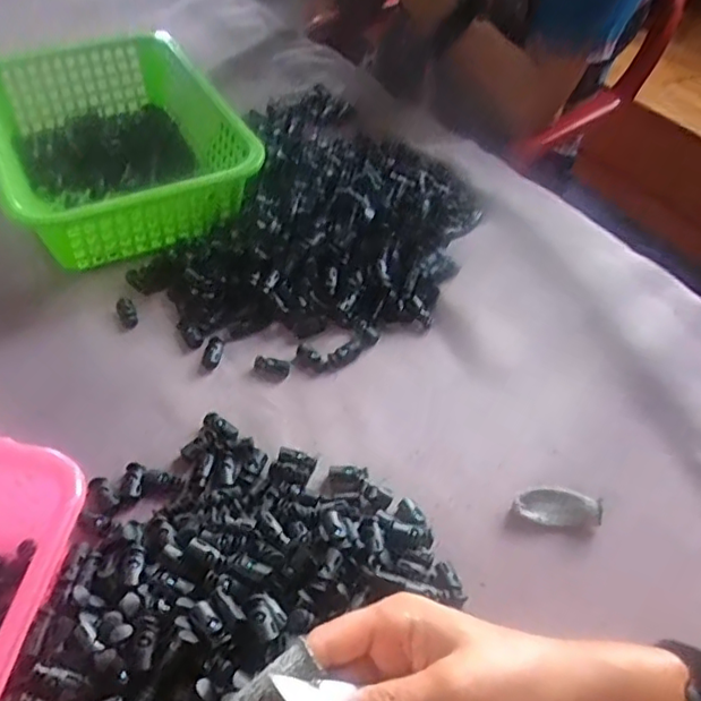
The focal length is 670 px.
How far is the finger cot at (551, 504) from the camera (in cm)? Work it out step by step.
Edge pixels: (512, 505), (602, 510)
Physical size ≈ 6.1 cm
Size in pixels = sqrt((602 - 512)^2 + (510 - 505)^2) = 90 px
Depth = focal length * physical size / size in pixels = 670 * 6.1 / 90 = 45.4 cm
